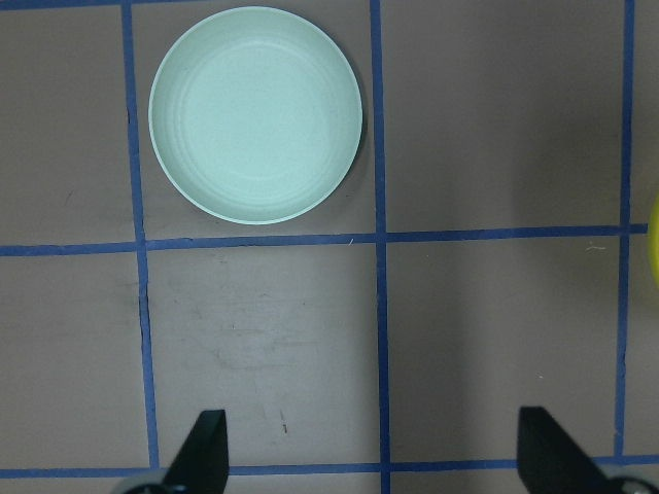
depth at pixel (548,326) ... 48.3 cm
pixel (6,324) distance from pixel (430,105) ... 48.7 cm
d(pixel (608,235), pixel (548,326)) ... 10.9 cm
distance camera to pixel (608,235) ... 47.4 cm
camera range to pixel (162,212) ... 47.9 cm
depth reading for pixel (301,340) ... 48.8 cm
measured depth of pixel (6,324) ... 49.1 cm
